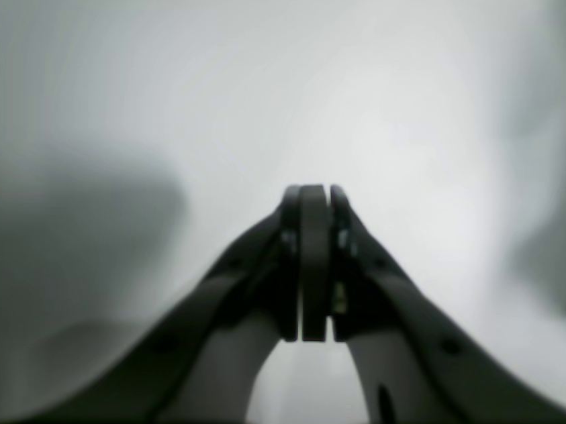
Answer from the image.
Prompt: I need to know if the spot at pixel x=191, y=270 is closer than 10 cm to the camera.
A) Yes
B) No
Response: B

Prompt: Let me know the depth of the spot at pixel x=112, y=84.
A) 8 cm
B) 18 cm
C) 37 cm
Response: B

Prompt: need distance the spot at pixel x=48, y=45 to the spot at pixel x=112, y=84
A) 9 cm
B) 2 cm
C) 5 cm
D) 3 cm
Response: D

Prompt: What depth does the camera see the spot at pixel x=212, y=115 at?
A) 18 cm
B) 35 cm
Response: A

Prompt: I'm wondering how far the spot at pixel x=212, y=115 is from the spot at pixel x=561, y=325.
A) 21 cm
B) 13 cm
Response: A

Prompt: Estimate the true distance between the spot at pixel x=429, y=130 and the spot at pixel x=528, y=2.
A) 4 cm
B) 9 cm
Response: B

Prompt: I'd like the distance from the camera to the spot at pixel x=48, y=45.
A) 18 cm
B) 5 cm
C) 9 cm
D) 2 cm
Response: A

